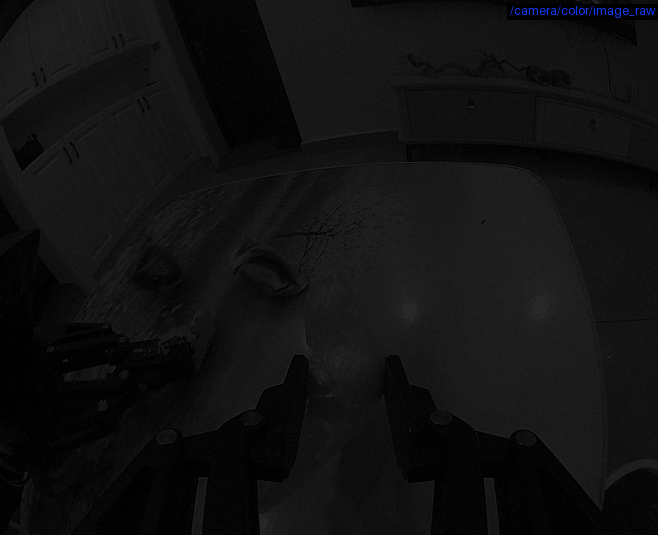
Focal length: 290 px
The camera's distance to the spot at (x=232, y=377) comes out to 17 cm.
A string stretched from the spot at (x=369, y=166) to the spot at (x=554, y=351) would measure 27 cm.
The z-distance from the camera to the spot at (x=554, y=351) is 12 cm.
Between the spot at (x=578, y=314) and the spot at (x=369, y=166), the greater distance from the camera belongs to the spot at (x=369, y=166).
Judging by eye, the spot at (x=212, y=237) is 30 cm from the camera.
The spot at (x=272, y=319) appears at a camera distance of 19 cm.
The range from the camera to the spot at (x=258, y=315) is 20 cm.
